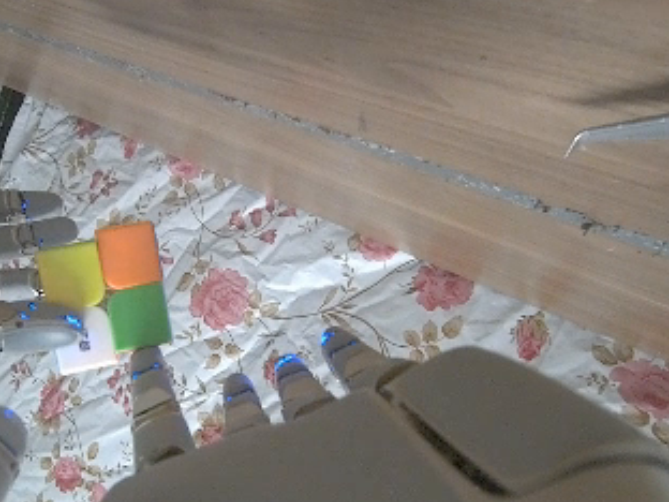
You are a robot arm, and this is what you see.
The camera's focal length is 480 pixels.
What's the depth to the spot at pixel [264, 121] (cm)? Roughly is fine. 38 cm.
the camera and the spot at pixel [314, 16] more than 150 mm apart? Yes.
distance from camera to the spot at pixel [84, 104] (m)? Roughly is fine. 0.59 m.
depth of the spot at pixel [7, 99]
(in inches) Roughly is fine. 31 in.
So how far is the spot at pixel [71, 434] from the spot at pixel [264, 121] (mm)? 515 mm.
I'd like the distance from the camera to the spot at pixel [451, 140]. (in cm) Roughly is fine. 29 cm.
